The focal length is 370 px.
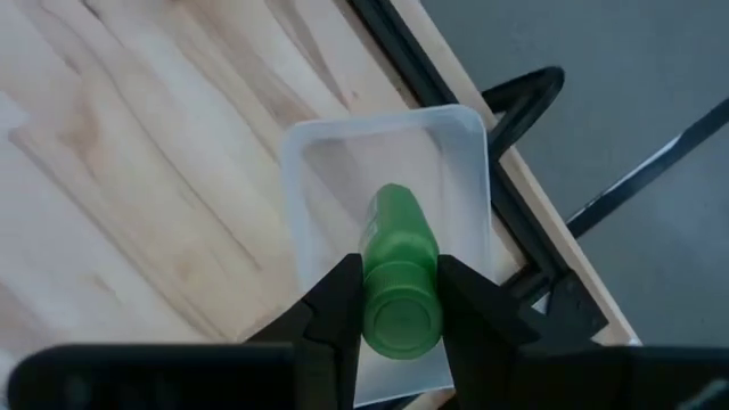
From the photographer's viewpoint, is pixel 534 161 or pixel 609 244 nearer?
pixel 534 161

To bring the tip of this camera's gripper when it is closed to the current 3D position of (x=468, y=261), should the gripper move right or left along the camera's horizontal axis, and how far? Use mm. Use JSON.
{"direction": "right", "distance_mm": 70}

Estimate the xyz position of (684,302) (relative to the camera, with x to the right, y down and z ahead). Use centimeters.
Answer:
(117.1, 35.2, 135.2)

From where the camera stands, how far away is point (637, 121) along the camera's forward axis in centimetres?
123.5

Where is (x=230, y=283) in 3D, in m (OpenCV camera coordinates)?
(-0.103, 0.058, 0.282)

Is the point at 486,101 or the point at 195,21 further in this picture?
the point at 486,101

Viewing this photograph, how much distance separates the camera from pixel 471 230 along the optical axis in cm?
27.4

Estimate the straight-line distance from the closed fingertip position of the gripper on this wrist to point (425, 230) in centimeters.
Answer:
1.4

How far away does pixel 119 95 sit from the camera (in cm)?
25.7

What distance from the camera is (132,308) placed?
275 mm

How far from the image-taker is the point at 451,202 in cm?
29.3

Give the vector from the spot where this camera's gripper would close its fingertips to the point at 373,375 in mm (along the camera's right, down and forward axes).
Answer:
(-6, 93, 135)

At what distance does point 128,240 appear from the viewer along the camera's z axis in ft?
0.884

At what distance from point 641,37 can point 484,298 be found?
1540 mm

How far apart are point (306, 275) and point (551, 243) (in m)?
0.197

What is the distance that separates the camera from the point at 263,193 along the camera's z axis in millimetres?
277

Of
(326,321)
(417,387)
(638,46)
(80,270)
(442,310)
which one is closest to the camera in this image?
(326,321)

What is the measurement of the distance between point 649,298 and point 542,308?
138.5 centimetres

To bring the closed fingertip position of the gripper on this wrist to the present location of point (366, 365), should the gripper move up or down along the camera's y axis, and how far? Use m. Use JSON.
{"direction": "down", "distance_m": 0.088}

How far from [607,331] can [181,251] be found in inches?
14.51

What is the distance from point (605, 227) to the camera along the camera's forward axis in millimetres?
1273

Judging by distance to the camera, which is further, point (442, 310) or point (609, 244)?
point (609, 244)

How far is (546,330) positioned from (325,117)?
0.780 ft

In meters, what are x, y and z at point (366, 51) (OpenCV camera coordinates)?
(0.000, -0.115, 0.274)

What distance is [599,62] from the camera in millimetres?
1194

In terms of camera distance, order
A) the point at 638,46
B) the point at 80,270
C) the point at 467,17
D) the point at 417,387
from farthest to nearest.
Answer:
the point at 638,46, the point at 467,17, the point at 80,270, the point at 417,387

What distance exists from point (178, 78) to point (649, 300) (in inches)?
64.82
